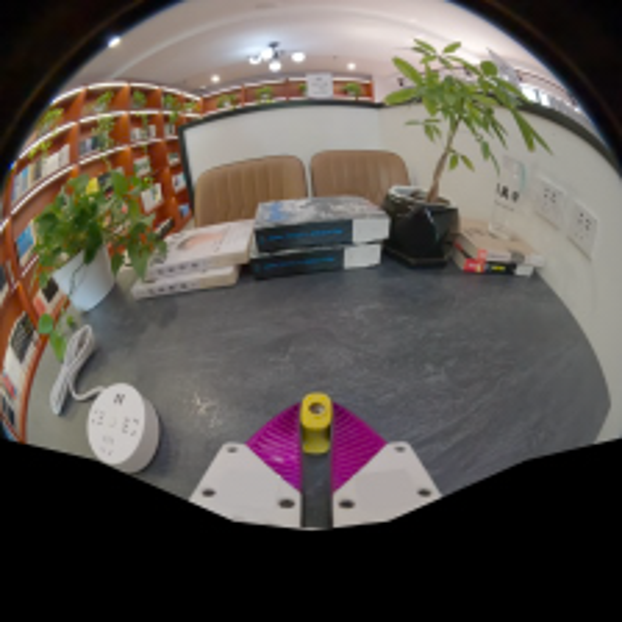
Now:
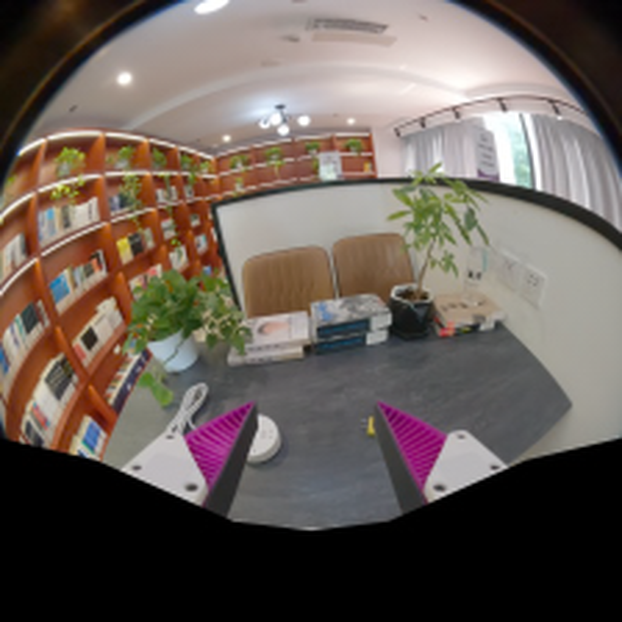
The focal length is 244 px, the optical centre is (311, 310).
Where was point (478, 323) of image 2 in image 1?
[515, 263]
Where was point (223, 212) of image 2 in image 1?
[191, 134]
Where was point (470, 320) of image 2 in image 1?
[507, 255]
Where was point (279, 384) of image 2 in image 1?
[184, 329]
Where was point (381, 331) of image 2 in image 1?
[371, 247]
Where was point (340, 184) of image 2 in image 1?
[329, 104]
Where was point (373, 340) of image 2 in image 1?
[356, 261]
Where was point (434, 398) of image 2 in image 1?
[469, 379]
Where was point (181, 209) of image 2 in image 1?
[159, 147]
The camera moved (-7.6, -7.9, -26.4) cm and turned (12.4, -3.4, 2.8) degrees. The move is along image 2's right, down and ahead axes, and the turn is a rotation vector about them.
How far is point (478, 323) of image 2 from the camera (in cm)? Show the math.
In image 1: (515, 263)
Lens distortion: too large to triangulate
Estimated depth ≈ 59.1 cm
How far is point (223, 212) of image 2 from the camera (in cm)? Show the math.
In image 1: (191, 134)
Lens distortion: too large to triangulate
Estimated depth ≈ 146.1 cm
